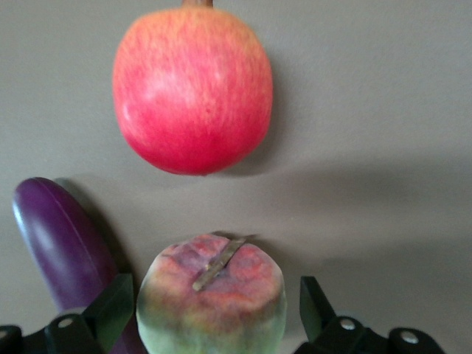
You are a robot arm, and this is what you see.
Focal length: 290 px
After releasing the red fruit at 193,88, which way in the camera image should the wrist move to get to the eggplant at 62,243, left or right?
left

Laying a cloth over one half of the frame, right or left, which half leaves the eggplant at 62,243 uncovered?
right

